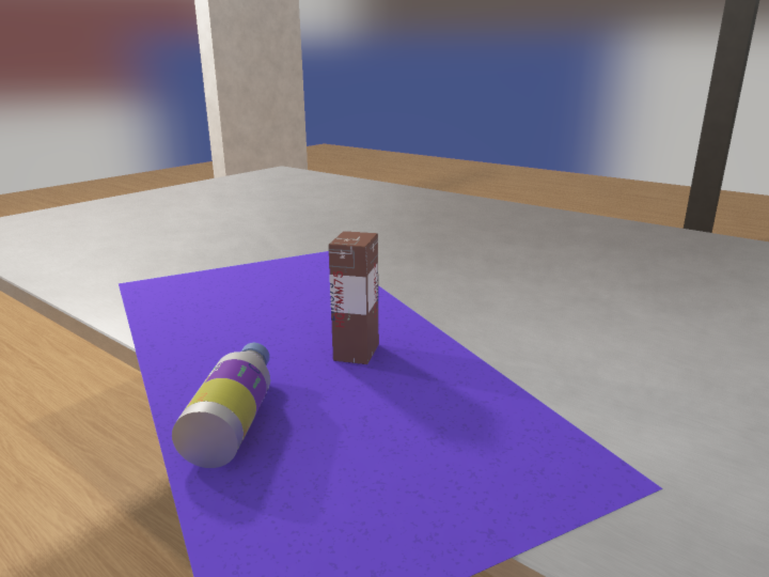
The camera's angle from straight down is 69°.
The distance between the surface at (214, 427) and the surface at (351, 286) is 214 mm.
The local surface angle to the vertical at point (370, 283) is 0°.
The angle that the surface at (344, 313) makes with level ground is 90°.
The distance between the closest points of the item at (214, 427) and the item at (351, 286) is 73 mm.
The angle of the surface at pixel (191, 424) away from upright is 0°.
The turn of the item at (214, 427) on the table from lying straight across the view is 85°.
